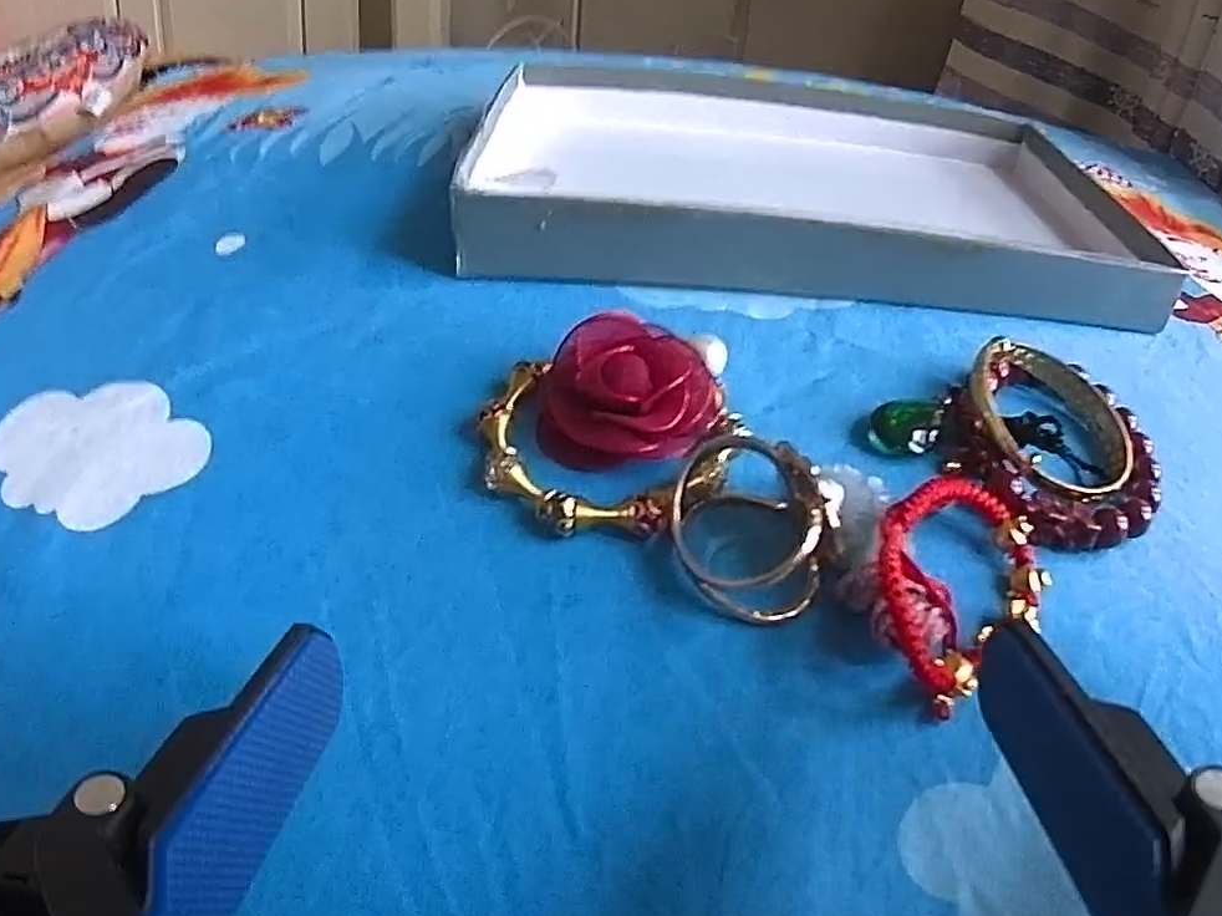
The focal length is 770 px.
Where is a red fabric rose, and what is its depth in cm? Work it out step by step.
Position in the image: (625, 391)
Edge pixels: (537, 401), (711, 374)
Span in pixels = √((711 - 537)² + (401 - 374)²) = 176 px
Real span ≈ 4.6 cm
Depth = focal length · real span / span in pixels = 770 · 4.6 / 176 = 20.1 cm
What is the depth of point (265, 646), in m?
0.147
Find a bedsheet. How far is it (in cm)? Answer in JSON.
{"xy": [611, 846], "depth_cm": 12.5}
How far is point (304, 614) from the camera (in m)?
0.156
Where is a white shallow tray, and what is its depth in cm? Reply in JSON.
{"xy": [597, 172], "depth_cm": 33.2}
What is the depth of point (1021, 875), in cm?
12.2
